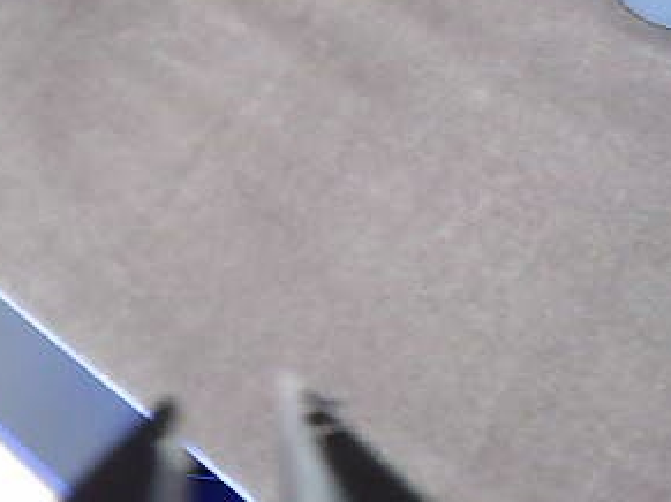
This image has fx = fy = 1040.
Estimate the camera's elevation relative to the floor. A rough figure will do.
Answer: Roughly 343 mm
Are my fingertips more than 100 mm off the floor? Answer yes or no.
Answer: Yes
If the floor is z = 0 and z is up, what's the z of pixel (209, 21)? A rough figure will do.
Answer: Roughly 0 mm
